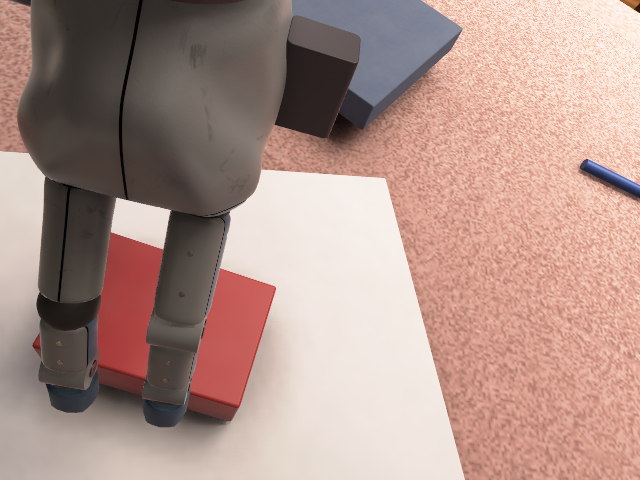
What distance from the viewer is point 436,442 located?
1.176 feet

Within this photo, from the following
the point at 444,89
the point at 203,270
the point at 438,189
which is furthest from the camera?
the point at 444,89

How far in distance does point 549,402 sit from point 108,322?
382mm

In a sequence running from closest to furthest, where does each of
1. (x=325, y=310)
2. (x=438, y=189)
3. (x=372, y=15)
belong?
(x=325, y=310) → (x=438, y=189) → (x=372, y=15)

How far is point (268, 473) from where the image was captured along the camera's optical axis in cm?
31.5

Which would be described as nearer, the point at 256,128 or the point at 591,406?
the point at 256,128

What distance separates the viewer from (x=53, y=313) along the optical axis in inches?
5.88

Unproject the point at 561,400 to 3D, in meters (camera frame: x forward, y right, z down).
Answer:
(0.430, 0.224, 0.149)

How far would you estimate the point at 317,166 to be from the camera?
1.643 feet

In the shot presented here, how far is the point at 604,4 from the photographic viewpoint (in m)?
0.957

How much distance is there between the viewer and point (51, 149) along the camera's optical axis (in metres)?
0.116

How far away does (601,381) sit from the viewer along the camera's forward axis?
0.454 metres

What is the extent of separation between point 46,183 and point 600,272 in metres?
0.570

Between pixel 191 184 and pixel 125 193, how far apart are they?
1.9cm

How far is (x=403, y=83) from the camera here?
52.3 centimetres

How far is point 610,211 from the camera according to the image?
59.9cm

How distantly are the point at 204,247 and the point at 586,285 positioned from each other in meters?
0.502

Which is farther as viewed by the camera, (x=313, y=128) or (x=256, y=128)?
(x=313, y=128)

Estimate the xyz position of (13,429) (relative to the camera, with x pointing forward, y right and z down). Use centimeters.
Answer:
(28.9, -19.1, 11.8)

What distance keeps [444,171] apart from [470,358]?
229mm

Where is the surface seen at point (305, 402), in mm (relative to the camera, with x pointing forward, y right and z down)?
(347, -11, 122)

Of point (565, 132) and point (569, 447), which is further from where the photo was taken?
point (565, 132)

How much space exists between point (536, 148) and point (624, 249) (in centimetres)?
16.8
